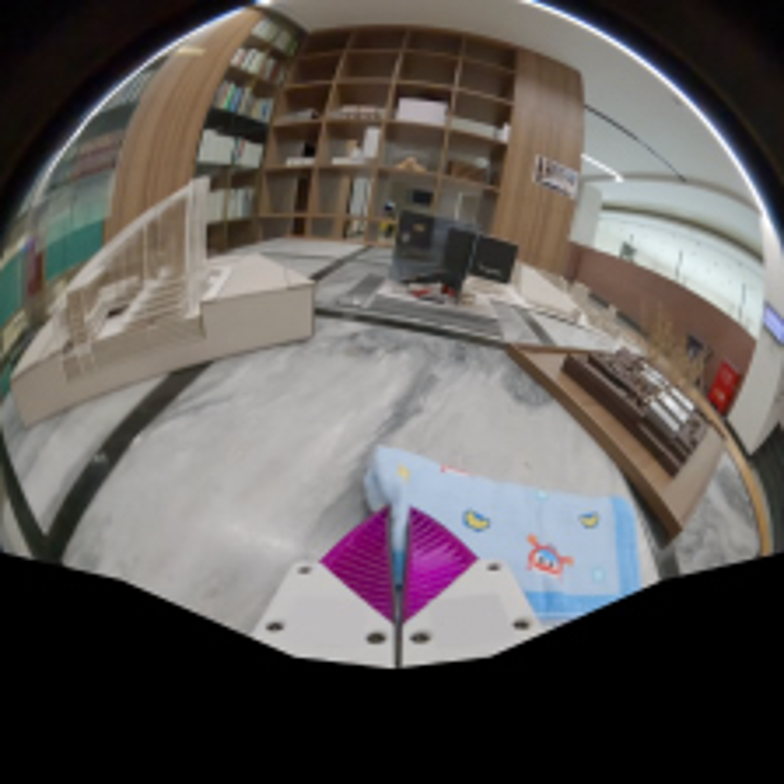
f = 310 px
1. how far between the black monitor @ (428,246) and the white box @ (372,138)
Around 2172 millimetres, point to point.
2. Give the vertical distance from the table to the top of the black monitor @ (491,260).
Its top is 180 millimetres up.
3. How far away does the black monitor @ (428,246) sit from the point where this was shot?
It's roughly 738 millimetres from the lens.
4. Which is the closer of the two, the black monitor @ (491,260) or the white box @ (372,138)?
the black monitor
